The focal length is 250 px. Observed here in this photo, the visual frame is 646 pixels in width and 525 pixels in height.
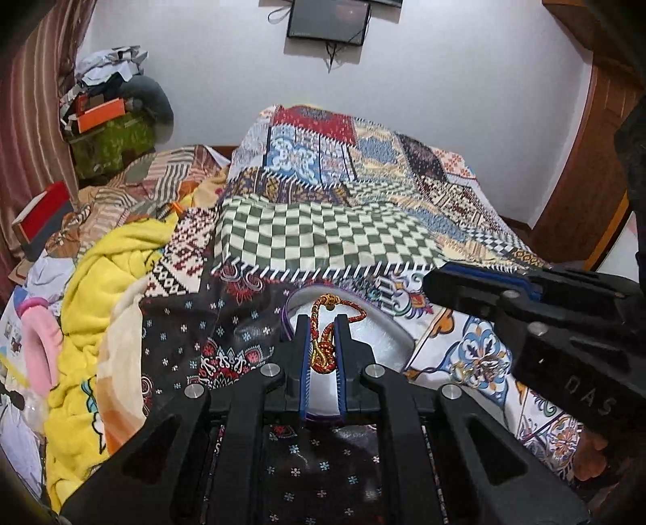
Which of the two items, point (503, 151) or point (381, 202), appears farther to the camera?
point (503, 151)

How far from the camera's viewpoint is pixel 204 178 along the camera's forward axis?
2.478 ft

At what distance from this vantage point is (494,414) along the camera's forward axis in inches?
5.86

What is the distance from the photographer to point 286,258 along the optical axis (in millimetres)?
245

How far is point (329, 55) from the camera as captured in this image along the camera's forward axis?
100.4 cm

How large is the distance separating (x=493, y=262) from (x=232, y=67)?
1.502 meters

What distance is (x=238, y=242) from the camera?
0.752ft

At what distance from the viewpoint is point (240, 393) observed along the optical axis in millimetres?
67

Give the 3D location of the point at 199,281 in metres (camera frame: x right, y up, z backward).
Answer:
(-0.112, -0.019, -0.202)

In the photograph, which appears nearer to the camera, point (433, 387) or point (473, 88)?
point (433, 387)

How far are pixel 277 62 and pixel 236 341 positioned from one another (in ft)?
4.705

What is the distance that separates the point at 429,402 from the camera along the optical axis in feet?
0.213

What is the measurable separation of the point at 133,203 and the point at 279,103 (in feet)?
3.355

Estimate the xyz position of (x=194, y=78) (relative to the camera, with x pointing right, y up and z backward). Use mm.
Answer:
(-763, 1064, -1010)

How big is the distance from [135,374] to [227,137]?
151.5 cm

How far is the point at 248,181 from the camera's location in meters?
0.417

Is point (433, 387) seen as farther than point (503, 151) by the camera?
No
